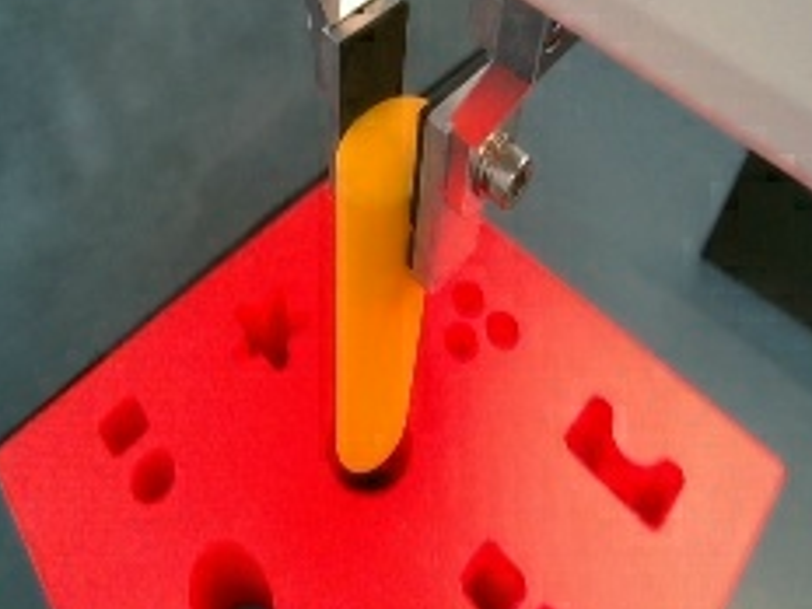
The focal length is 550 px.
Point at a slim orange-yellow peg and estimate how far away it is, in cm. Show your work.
Pixel: (379, 302)
Opposite edges: (379, 106), (379, 463)
Apparent size = 463 - 106 = 357 px
Physical size ≈ 10.2 cm
Distance from the camera = focal length * physical size / apparent size = 550 * 10.2 / 357 = 15.7 cm
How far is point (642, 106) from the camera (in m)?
0.41
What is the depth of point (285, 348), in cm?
28.1
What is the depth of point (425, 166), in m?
0.11
